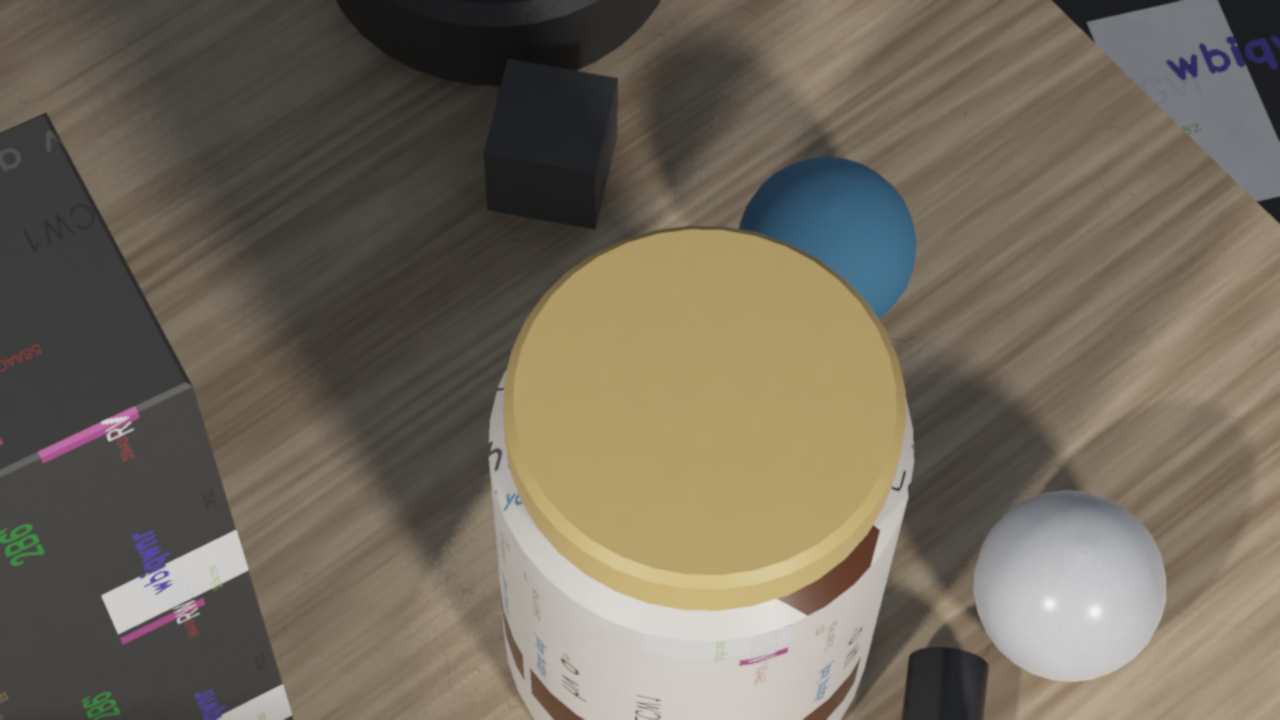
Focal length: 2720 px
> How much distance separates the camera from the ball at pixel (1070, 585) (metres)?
It's about 0.59 meters away.
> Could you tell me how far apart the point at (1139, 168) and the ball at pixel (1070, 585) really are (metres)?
I get 0.14 meters.
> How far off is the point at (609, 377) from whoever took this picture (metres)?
Approximately 0.52 meters.
